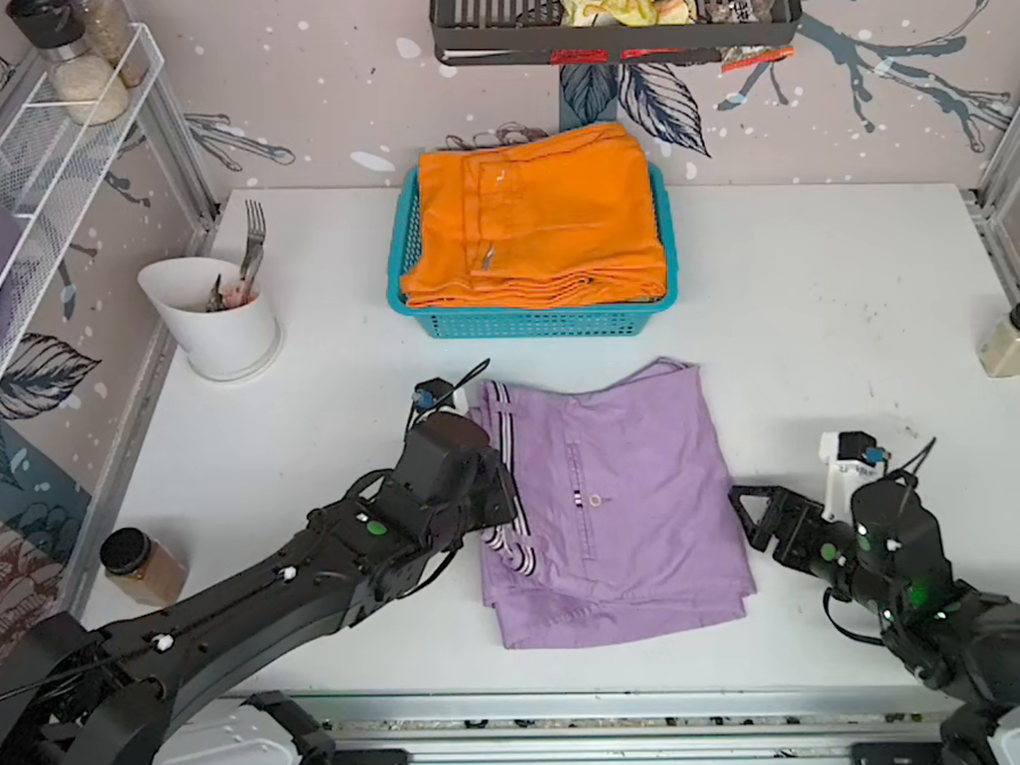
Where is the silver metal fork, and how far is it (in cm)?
(252, 255), 103.2 cm
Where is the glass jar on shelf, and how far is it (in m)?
(105, 19), 0.865 m
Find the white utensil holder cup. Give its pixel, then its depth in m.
(221, 317), 0.960 m
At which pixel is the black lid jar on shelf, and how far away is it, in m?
(56, 17), 0.792 m
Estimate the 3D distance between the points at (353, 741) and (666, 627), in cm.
32.9
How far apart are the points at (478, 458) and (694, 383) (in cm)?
39.3
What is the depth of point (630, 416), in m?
0.972
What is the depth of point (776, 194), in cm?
123.5
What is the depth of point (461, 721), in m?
0.814
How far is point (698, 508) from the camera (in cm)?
90.1
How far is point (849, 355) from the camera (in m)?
1.063
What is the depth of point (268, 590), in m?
0.537
